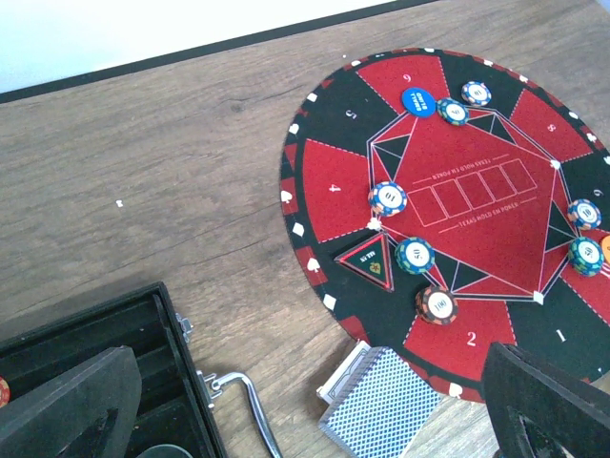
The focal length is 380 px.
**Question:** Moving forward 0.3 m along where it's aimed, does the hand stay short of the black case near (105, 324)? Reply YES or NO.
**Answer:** NO

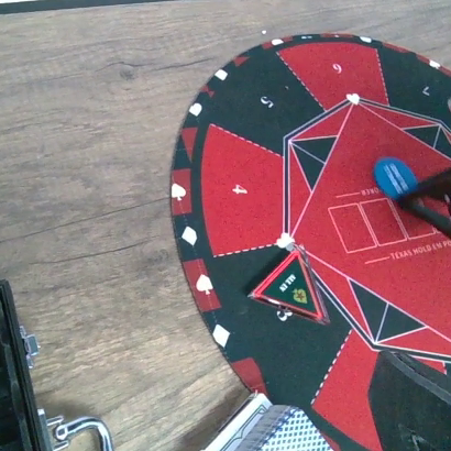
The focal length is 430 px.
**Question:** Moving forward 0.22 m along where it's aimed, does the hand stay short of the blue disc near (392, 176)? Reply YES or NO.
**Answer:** YES

